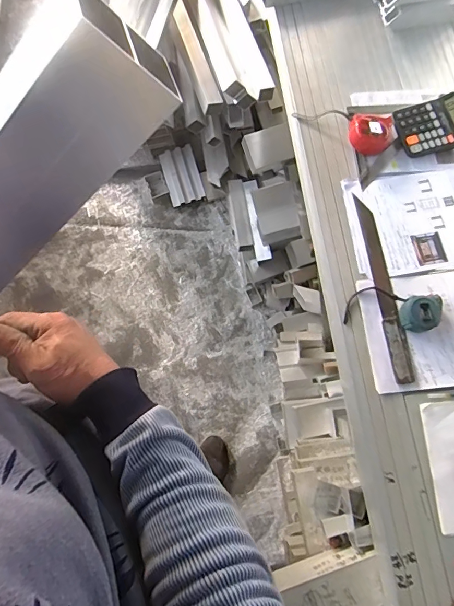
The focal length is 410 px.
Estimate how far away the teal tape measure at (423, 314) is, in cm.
74.1
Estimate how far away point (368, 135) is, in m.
0.820
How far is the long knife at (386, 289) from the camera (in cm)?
77.5
